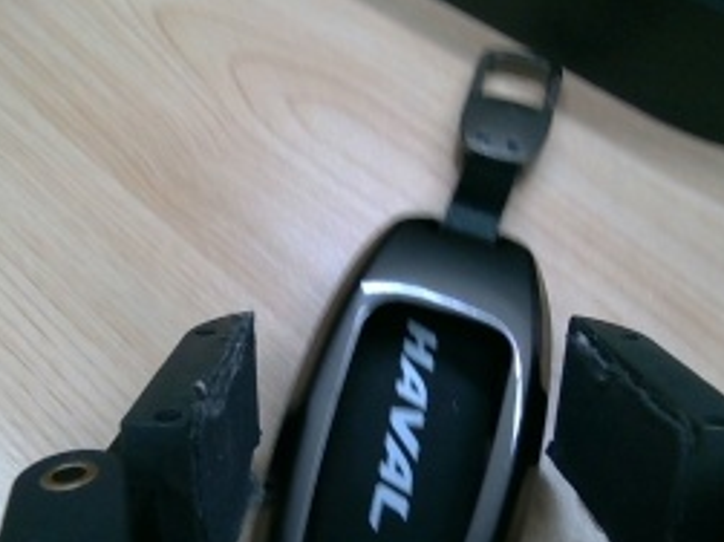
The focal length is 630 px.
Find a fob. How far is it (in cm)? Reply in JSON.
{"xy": [405, 454], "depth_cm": 9.7}
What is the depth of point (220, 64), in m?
0.16
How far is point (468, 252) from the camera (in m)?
0.10
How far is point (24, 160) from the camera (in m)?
0.14
